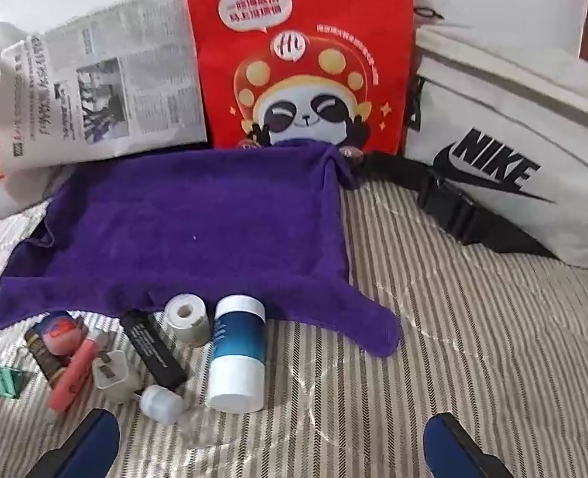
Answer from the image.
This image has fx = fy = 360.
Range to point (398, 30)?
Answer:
12.7 in from the camera.
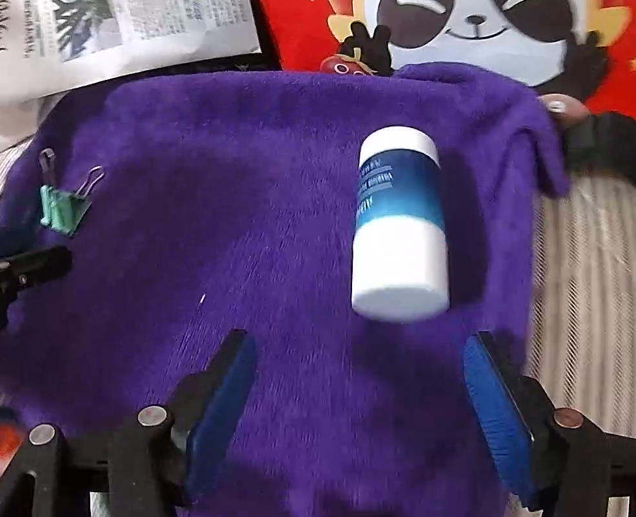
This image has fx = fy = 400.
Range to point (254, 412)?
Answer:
6.1 in from the camera.
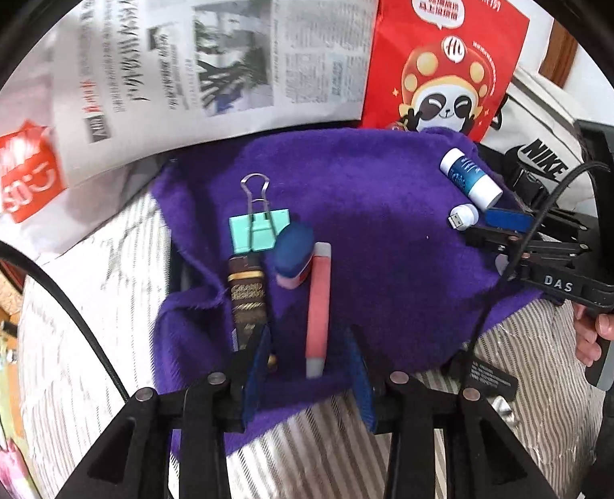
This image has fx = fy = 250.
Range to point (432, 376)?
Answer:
5.4 in from the camera.
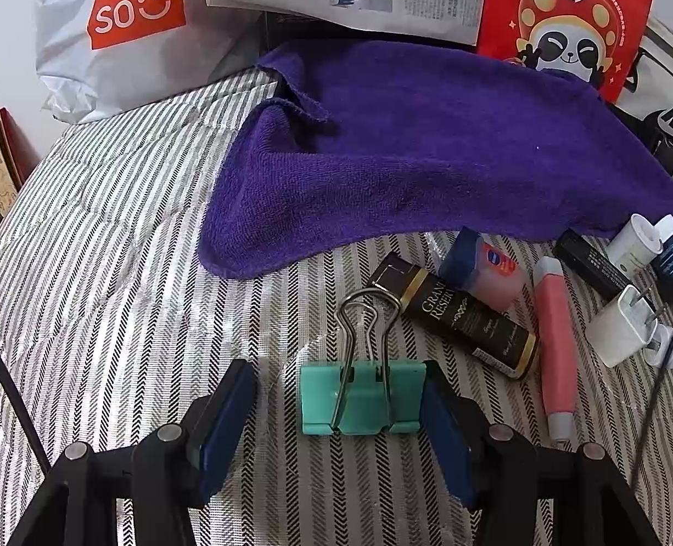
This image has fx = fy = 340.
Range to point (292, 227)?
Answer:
5.8 in from the camera.
